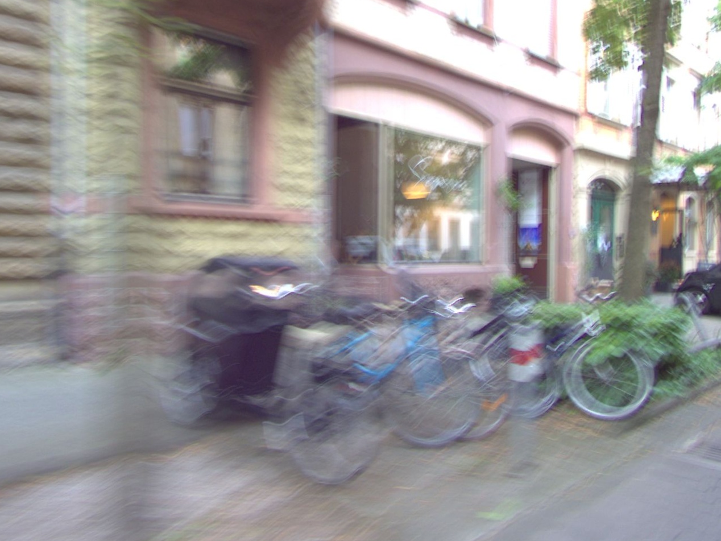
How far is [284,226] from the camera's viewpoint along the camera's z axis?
772 centimetres

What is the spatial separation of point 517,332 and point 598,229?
10.8 meters

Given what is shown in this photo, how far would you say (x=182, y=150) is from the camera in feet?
42.3

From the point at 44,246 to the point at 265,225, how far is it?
2.78 meters

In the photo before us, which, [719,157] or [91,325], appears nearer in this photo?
[91,325]

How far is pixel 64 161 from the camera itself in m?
5.78

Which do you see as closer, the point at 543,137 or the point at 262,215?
the point at 262,215

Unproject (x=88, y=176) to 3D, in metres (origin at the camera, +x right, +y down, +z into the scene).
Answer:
(-2.92, -0.97, 5.87)

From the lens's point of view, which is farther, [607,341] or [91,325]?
[91,325]

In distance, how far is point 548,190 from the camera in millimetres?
14222

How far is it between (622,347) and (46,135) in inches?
239

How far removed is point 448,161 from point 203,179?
6.87 metres

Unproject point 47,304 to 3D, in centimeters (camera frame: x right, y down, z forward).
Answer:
(-326, 34, 566)

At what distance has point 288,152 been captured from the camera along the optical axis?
7.74 metres

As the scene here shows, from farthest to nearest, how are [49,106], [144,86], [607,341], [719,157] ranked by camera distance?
1. [719,157]
2. [49,106]
3. [607,341]
4. [144,86]

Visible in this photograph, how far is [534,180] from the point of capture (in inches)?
570

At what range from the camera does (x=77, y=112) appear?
5805mm

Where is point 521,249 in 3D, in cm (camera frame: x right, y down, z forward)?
(409, -53, 1477)

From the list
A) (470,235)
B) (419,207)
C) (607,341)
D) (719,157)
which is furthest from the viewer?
(719,157)

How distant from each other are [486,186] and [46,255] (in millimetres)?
8401

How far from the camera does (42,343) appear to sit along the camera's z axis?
562 centimetres

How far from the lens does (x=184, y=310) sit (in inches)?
185

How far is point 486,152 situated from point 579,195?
377cm
